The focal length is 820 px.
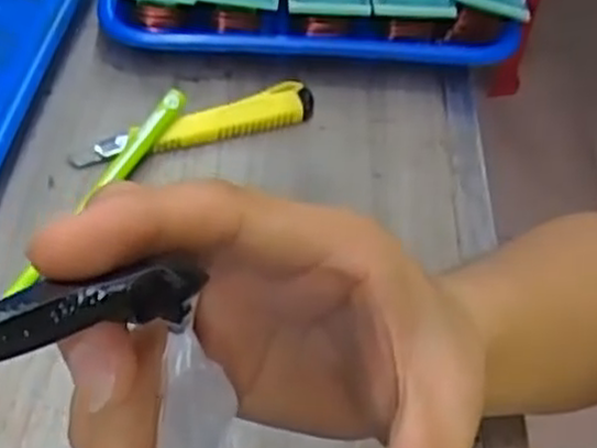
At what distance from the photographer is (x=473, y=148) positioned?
0.487 metres

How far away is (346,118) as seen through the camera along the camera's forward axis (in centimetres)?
48.1

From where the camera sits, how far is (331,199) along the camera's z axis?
448 mm

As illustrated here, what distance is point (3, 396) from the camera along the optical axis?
0.343 metres

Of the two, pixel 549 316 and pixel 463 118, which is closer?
pixel 549 316

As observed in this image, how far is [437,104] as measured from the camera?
0.505 metres

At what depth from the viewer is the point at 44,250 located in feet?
0.410

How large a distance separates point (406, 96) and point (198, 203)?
37.4 centimetres

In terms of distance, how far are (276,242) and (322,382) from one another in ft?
0.216

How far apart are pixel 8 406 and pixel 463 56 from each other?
1.037 ft

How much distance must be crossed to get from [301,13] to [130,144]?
0.130 m

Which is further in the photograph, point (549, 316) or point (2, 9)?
point (2, 9)

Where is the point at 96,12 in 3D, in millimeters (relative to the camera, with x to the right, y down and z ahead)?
(-124, -129, 488)

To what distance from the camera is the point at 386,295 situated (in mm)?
178

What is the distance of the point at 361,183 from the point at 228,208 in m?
0.304

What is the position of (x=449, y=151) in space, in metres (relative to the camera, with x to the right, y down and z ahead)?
(0.084, -0.042, 0.484)

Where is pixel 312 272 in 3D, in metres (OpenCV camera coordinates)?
(0.002, 0.010, 0.171)

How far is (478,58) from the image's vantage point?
1.618 ft

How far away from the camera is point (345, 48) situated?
1.574 feet
